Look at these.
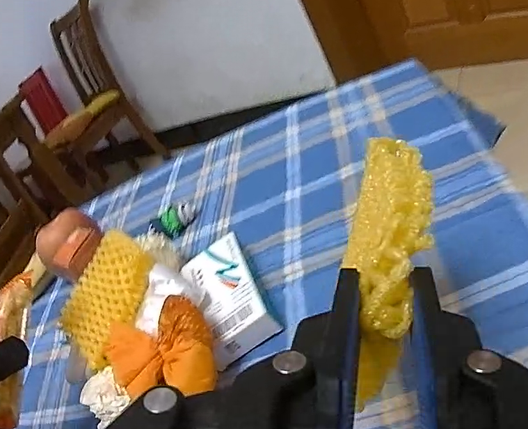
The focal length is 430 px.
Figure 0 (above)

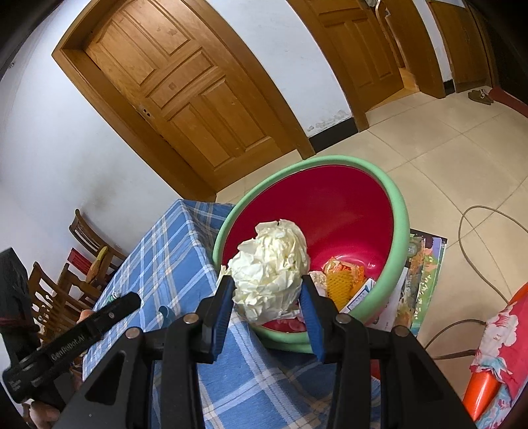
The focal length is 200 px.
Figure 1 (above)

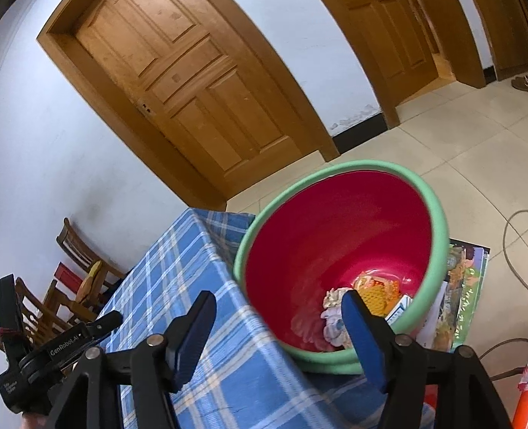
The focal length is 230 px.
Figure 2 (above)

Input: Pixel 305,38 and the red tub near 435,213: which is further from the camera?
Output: Pixel 305,38, by depth.
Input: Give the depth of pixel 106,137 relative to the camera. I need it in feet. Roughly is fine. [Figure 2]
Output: About 4 ft from the camera.
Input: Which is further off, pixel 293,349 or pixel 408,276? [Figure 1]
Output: I'd go with pixel 408,276.
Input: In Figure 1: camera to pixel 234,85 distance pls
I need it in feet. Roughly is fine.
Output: Estimated at 4 ft.
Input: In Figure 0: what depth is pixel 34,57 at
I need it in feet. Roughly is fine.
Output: That's 7 ft.
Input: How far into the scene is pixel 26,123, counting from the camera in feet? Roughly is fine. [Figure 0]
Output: Close to 4 ft.
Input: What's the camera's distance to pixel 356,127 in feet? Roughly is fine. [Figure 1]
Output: The camera is 4 ft from pixel 356,127.
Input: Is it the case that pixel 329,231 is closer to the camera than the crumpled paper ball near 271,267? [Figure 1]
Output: No.
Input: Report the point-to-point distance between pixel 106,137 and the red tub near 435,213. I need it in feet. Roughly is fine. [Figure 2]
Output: Around 5 ft, point to point.
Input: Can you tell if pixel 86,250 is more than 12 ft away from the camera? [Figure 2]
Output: No.
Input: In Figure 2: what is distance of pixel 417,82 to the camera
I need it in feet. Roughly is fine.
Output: Around 4 ft.
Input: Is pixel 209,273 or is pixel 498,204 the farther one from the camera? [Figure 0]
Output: Pixel 209,273, I'd say.
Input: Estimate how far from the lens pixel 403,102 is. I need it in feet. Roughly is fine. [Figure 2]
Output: 4 ft from the camera.
